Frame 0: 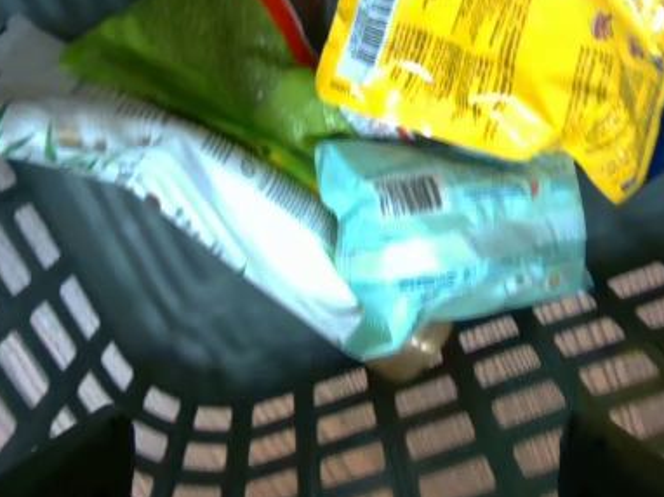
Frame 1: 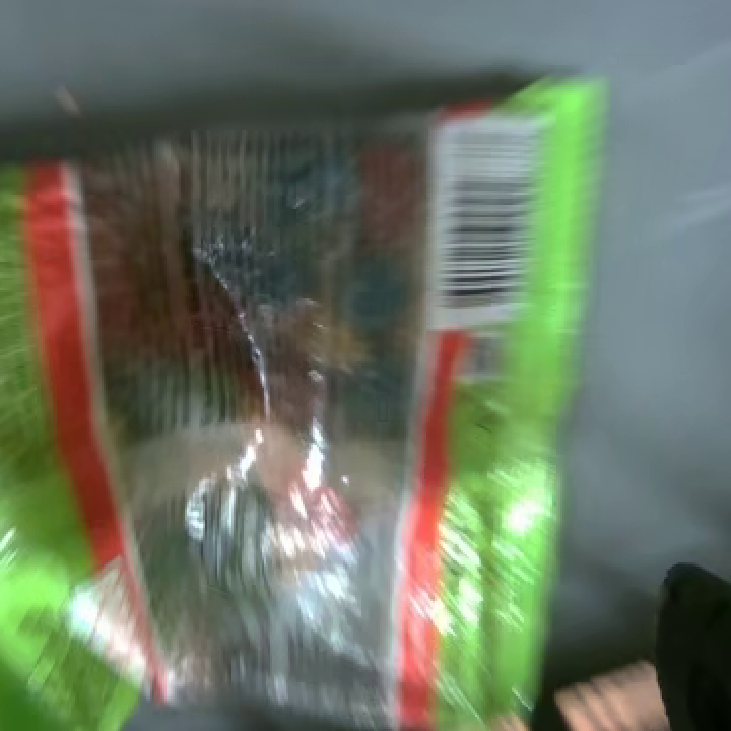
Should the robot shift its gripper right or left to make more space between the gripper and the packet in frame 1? Right
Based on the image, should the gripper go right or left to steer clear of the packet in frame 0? Left
